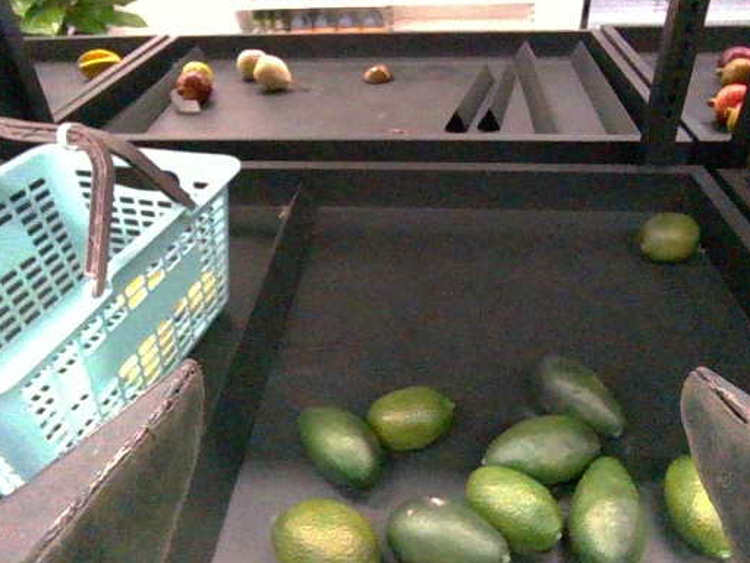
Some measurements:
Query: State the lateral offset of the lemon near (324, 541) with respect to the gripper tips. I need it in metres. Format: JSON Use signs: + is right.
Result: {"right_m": -0.061}
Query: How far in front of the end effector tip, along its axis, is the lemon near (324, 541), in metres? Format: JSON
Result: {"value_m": 0.191}
